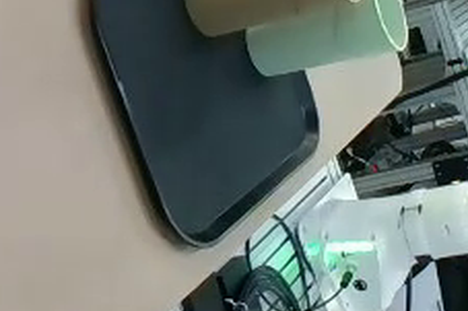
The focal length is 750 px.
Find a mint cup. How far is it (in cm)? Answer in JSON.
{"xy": [361, 29], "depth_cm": 72.8}
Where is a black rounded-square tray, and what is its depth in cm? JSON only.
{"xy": [219, 128], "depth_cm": 72.4}
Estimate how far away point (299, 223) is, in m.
1.137
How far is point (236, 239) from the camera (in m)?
0.700
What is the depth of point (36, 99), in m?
0.529
